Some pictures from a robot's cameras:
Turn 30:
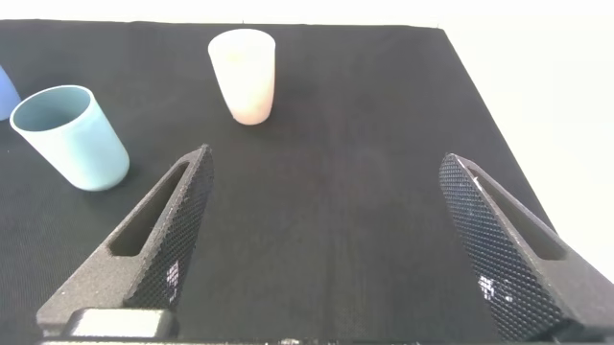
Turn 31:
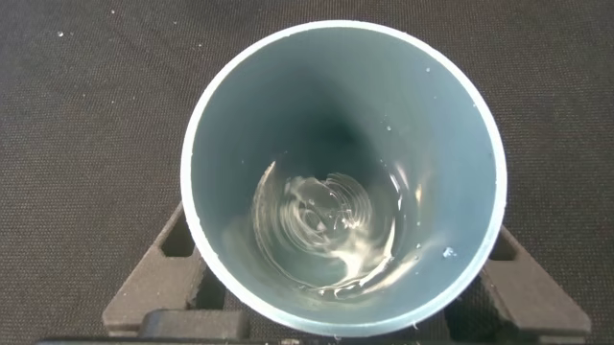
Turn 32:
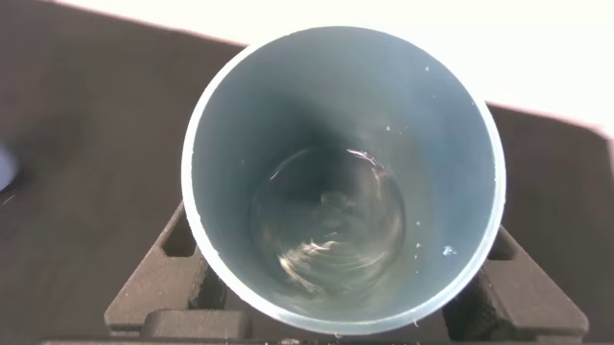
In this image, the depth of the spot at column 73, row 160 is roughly 0.35 m.
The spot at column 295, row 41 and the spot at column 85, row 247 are 0.34 m apart.
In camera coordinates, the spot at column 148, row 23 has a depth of 0.45 m.
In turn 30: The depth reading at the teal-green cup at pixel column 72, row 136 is 0.29 m.
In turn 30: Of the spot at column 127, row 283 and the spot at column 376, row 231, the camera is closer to the spot at column 127, row 283.
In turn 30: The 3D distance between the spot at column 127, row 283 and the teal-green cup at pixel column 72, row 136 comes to 0.29 m.
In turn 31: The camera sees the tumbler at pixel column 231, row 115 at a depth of 0.09 m.
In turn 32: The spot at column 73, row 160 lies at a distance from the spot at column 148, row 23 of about 0.23 m.
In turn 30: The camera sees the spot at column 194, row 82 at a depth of 0.49 m.
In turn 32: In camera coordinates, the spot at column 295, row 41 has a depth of 0.08 m.
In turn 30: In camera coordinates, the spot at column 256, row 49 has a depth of 0.40 m.
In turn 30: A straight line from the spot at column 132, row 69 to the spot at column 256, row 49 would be 0.25 m long.
